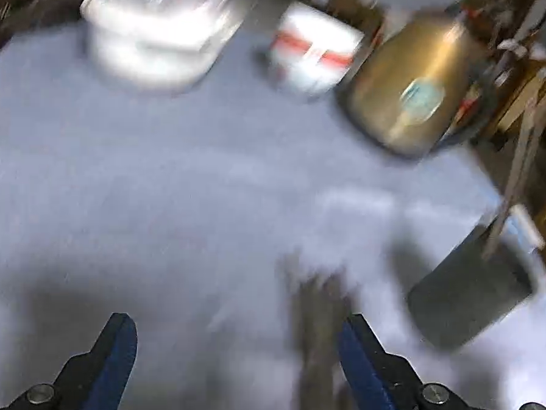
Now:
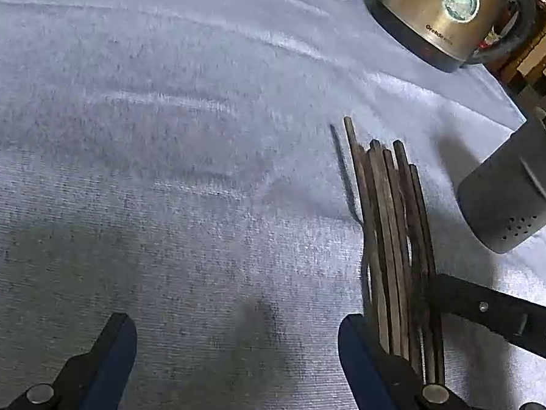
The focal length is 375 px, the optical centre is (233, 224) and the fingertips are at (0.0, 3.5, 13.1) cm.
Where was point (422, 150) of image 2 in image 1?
[372, 264]
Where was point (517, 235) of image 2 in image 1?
[466, 333]
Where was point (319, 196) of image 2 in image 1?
[259, 331]
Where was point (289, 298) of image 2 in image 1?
out of view
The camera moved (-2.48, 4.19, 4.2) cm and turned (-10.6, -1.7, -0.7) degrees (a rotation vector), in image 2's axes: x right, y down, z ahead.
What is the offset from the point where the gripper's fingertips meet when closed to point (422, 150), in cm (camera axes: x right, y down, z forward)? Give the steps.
In image 1: (372, 264)
Lens distortion: too large to triangulate
Depth ≈ 28.3 cm
Right of the camera ≈ 16.0 cm
Down from the camera ≈ -6.2 cm
From the fingertips = (right, down, depth) − fingertips = (16.0, -6.2, 28.3) − (0.0, 3.5, 13.1) = (16.0, -9.7, 15.2) cm
Between the fingers? no
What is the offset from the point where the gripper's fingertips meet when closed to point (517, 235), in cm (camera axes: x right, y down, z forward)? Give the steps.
In image 1: (466, 333)
Lens distortion: too large to triangulate
Depth ≈ 22.9 cm
Right of the camera ≈ 22.0 cm
Down from the camera ≈ 0.9 cm
From the fingertips = (right, down, depth) − fingertips = (22.0, 0.9, 22.9) − (0.0, 3.5, 13.1) = (22.0, -2.6, 9.8) cm
Between the fingers? no
